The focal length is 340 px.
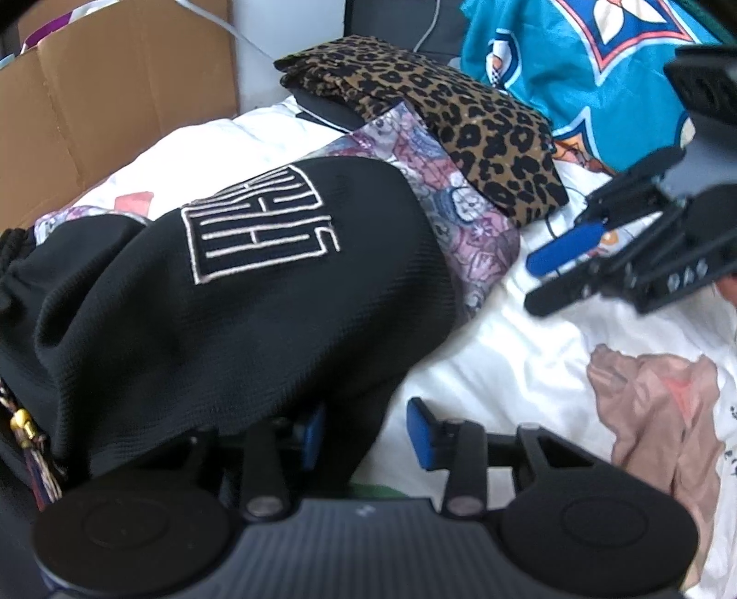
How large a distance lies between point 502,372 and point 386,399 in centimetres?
6.6

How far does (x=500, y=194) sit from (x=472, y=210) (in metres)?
0.045

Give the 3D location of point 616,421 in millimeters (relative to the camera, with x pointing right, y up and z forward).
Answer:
(152, -59, 160)

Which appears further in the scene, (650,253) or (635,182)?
(635,182)

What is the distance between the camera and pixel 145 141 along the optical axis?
315mm

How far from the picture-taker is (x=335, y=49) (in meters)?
0.293

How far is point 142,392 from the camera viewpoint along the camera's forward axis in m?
0.127

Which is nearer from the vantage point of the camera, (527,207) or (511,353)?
(511,353)

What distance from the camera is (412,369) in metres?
0.173

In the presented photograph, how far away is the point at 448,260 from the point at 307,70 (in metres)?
0.283

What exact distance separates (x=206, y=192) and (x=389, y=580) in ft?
0.962

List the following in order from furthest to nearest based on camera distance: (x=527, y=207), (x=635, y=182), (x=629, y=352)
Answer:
(x=527, y=207) > (x=629, y=352) > (x=635, y=182)

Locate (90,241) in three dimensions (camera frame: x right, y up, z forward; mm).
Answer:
(-175, 52, 158)

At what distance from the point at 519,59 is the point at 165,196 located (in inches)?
17.90

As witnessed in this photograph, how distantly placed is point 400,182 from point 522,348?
119 millimetres

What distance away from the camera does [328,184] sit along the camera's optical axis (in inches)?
7.25

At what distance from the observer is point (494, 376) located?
172mm

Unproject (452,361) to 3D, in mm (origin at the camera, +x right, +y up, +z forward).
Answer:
(45, -20, 177)

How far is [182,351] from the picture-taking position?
138 mm

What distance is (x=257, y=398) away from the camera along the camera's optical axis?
134 millimetres

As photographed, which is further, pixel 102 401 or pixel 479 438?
pixel 102 401

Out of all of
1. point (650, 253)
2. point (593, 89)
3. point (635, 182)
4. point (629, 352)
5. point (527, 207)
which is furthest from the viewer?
point (593, 89)

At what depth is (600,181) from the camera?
0.332 meters
